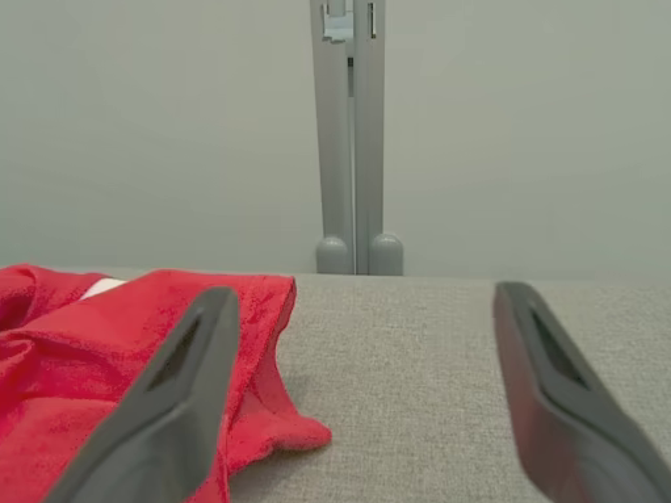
**Distance of the spot at (159, 155) from the lens?
1. 106.6 centimetres
2. 41.8 centimetres
3. 66.7 centimetres**
3

**From where this photo was taken, how far away is the spot at (272, 163)?
1. 139.6 centimetres
2. 65.3 centimetres
3. 298.4 centimetres**
2

**what depth is the spot at (324, 53) at
1. 215.8 centimetres
2. 59.7 centimetres
3. 113.5 centimetres
4. 31.4 centimetres**
2

**distance from camera to the spot at (372, 149)?
1. 93.2 centimetres
2. 63.3 centimetres
3. 137.2 centimetres**
2

